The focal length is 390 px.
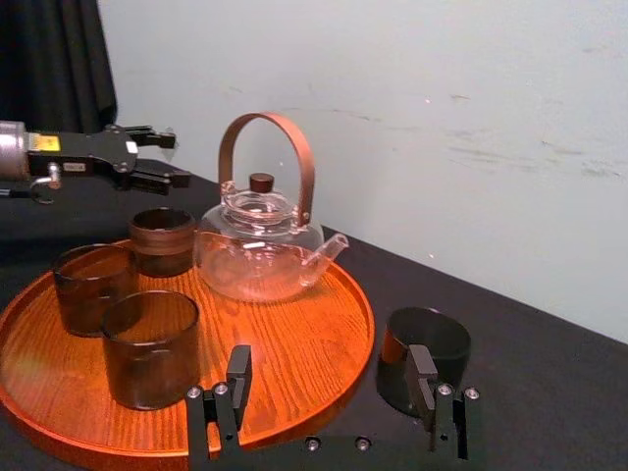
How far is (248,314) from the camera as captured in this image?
1.258 feet

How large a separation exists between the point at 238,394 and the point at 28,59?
1.092 metres

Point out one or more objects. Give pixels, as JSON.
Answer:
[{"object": "glass", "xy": [425, 345]}]

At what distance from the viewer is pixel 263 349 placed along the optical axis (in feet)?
1.109

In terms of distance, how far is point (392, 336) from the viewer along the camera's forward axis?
28.6 cm

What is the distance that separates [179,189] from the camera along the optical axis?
2.399 feet

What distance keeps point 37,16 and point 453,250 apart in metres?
1.020

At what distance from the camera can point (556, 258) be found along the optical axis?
0.433 m

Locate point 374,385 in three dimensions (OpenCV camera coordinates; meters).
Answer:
(0.048, 0.118, 0.317)

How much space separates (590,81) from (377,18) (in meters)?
0.261

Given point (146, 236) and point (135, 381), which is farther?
point (146, 236)

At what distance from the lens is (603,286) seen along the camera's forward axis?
411 millimetres

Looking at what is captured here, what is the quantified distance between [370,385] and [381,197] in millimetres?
306

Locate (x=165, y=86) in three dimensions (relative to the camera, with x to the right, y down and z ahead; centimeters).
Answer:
(-32.4, -33.2, 82.3)

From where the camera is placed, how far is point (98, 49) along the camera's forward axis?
915mm

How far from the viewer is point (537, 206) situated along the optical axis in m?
0.433

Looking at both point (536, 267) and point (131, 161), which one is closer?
point (131, 161)
